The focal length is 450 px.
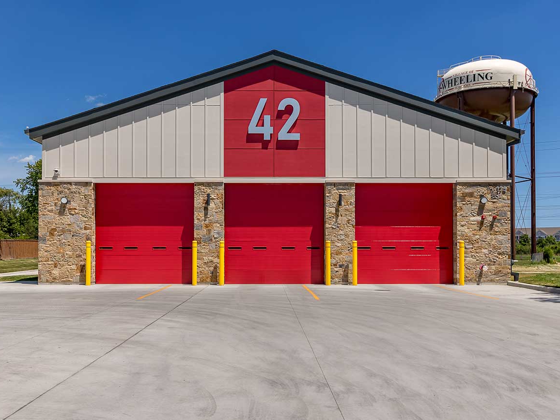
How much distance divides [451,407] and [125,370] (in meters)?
3.99

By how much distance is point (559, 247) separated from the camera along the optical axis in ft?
192

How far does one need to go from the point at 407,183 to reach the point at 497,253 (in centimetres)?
450

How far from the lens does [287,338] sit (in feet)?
25.8

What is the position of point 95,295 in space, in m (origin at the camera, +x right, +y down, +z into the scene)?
(-5.80, 2.68, 14.14)

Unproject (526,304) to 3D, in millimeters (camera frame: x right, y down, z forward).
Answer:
(6684, 2576, 12241)

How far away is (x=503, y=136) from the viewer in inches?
709

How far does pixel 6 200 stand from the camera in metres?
77.6

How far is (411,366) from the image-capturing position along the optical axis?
20.1 ft

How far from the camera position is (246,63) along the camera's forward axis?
17.9m

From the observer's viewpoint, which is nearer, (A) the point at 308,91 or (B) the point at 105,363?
(B) the point at 105,363

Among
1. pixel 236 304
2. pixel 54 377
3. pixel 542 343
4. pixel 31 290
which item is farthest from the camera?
pixel 31 290

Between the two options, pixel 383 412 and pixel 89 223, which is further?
pixel 89 223

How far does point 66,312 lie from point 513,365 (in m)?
9.28

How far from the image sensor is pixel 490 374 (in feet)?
19.2

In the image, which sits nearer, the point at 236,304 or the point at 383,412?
the point at 383,412

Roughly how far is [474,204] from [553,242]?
49.4 metres

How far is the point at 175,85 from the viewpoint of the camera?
17647 mm

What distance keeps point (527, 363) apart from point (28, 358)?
709cm

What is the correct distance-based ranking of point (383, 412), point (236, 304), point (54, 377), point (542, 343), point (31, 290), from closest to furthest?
point (383, 412)
point (54, 377)
point (542, 343)
point (236, 304)
point (31, 290)

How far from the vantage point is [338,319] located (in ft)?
31.9

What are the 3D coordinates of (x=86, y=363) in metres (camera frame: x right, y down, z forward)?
(-2.66, 2.11, 6.19)

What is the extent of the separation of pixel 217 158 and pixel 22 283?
9685mm
